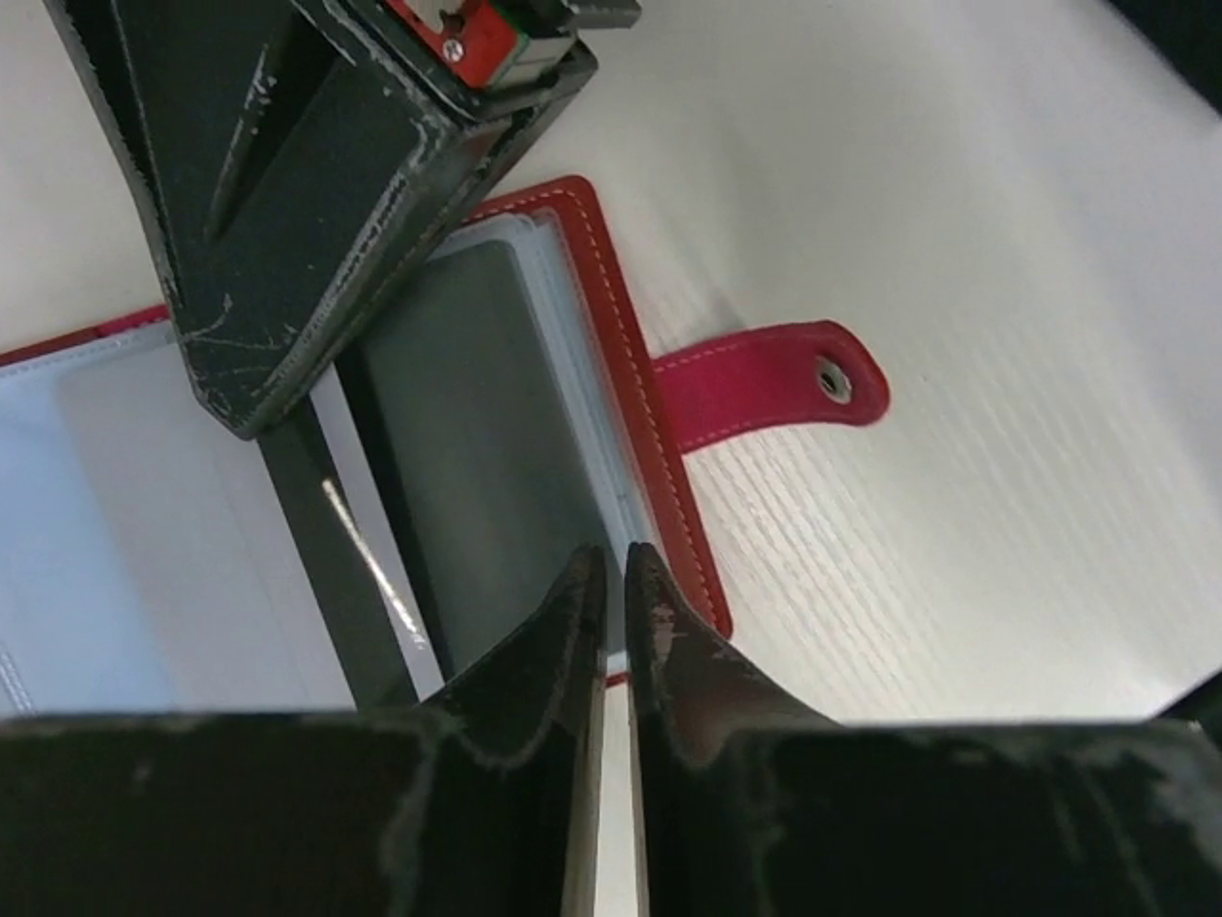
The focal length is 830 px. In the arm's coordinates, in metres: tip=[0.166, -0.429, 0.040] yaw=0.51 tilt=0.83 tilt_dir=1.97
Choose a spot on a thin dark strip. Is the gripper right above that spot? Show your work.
Thin dark strip: at (338, 554)
Spot straight below the gripper: (600, 540)
Error right in the picture: about -0.052 m
Error up in the picture: about -0.001 m
Picture right, in the arm's axes = (cos(yaw), sin(yaw)) = (cos(0.51), sin(0.51)) = (0.873, 0.488)
Picture up, in the arm's axes = (-sin(yaw), cos(yaw)) = (-0.488, 0.873)
Move = error right * picture right + error up * picture up = -0.052 * (0.873, 0.488) + (-0.001) * (-0.488, 0.873) = (-0.045, -0.026) m
New position = tip + move = (0.166, -0.429) + (-0.045, -0.026) = (0.121, -0.455) m
Length of the move = sqrt((-0.045)^2 + (-0.026)^2) = 0.052 m
Lined up (within 0.02 m)? 0.052 >= 0.02, so no
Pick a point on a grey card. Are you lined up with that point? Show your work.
Grey card: at (489, 449)
Spot straight below the gripper: (600, 540)
Error right in the picture: about -0.022 m
Error up in the picture: about 0.019 m
Picture right, in the arm's axes = (cos(yaw), sin(yaw)) = (cos(0.51), sin(0.51)) = (0.873, 0.488)
Picture up, in the arm's axes = (-sin(yaw), cos(yaw)) = (-0.488, 0.873)
Move = error right * picture right + error up * picture up = -0.022 * (0.873, 0.488) + 0.019 * (-0.488, 0.873) = (-0.028, 0.006) m
New position = tip + move = (0.166, -0.429) + (-0.028, 0.006) = (0.138, -0.423) m
Length of the move = sqrt((-0.028)^2 + 0.006^2) = 0.029 m
Lined up (within 0.02 m)? 0.029 >= 0.02, so no
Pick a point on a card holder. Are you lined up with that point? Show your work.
Card holder: at (629, 344)
Spot straight below the gripper: (600, 540)
Error right in the picture: about 0.005 m
Error up in the picture: about 0.040 m
Picture right, in the arm's axes = (cos(yaw), sin(yaw)) = (cos(0.51), sin(0.51)) = (0.873, 0.488)
Picture up, in the arm's axes = (-sin(yaw), cos(yaw)) = (-0.488, 0.873)
Move = error right * picture right + error up * picture up = 0.005 * (0.873, 0.488) + 0.040 * (-0.488, 0.873) = (-0.015, 0.037) m
New position = tip + move = (0.166, -0.429) + (-0.015, 0.037) = (0.151, -0.392) m
Length of the move = sqrt((-0.015)^2 + 0.037^2) = 0.040 m
Lined up (within 0.02 m)? 0.040 >= 0.02, so no
